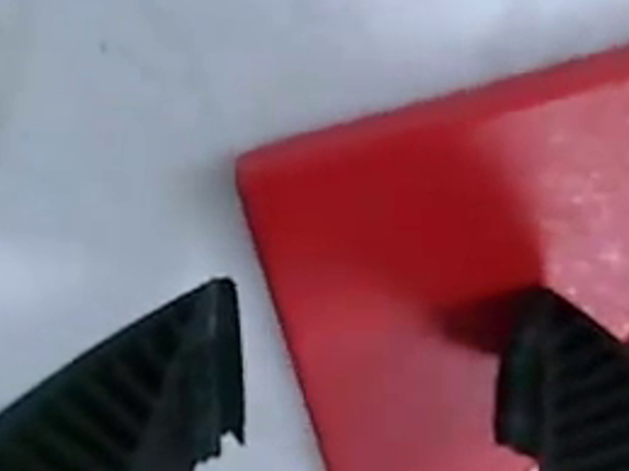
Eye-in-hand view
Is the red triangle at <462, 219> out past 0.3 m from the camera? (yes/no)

No.

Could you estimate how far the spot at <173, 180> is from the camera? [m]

Looks like 0.137 m.

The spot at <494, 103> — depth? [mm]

Somewhere near 128 mm.

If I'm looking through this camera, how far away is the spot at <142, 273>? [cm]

14.2 cm.

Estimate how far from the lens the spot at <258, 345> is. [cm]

Maybe 14.6 cm.

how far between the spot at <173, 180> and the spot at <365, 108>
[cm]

It comes to 2.6 cm.

